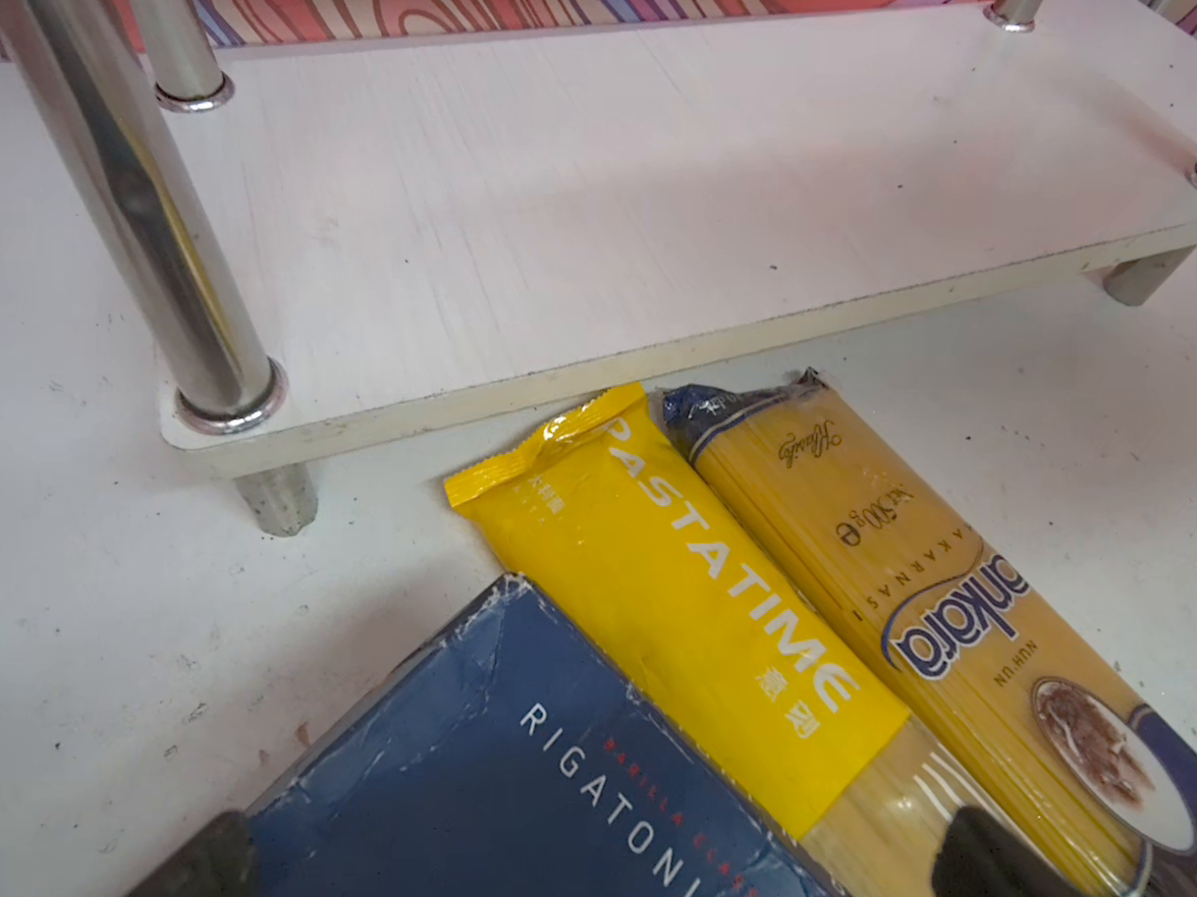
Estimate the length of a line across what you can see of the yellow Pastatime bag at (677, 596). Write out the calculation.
Actual span: about 15.6 cm
Endpoints: (536, 434), (845, 789)
Span in the image = sqrt((845 - 536)^2 + (789 - 434)^2) = 471 px
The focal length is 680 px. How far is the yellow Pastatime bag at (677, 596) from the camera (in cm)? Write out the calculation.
Distance from the camera = focal length * actual span / span in the image = 680 * 15.6 / 471 = 22.5 cm
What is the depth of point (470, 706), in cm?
16.3
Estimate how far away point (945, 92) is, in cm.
36.1
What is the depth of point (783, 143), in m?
0.317
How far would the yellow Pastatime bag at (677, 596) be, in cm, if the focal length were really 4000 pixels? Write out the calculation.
Distance from the camera = focal length * actual span / span in the image = 4000 * 15.6 / 471 = 132.5 cm
